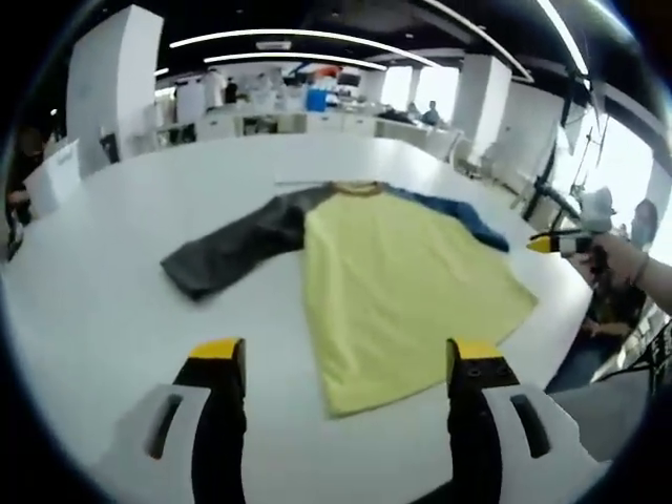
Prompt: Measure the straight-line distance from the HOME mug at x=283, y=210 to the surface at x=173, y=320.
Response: I'd need a view that shows the HOME mug, and this one doesn't.

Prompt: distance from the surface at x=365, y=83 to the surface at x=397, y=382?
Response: 703.2cm or so.

